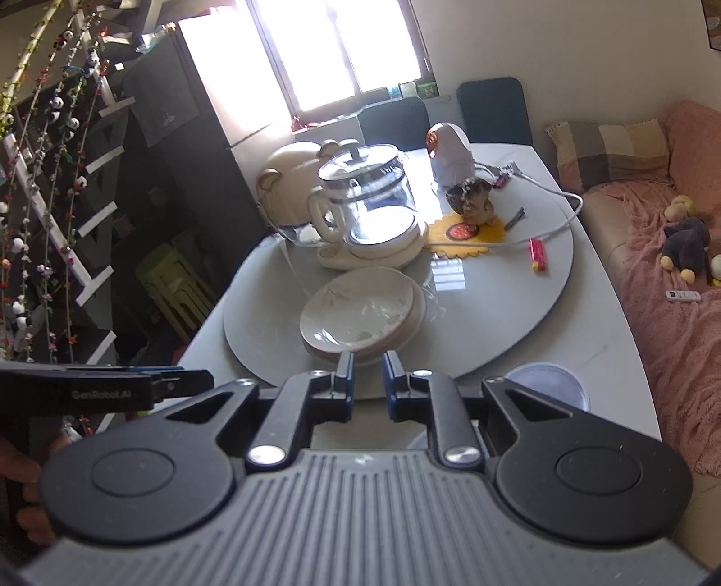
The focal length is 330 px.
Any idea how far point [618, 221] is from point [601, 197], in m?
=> ~0.218 m
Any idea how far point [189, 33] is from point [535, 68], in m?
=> ~1.728 m
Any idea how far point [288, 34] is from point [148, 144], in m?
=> ~1.065 m
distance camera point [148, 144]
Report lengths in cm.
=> ~156.8 cm
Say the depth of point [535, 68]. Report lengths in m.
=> ~1.304 m
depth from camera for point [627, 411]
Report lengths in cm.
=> ~29.4 cm
